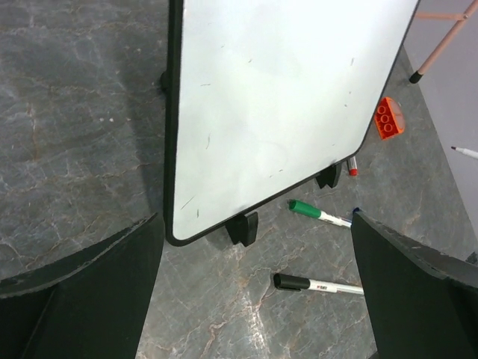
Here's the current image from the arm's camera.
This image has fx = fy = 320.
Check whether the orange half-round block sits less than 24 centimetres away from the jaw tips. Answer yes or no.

no

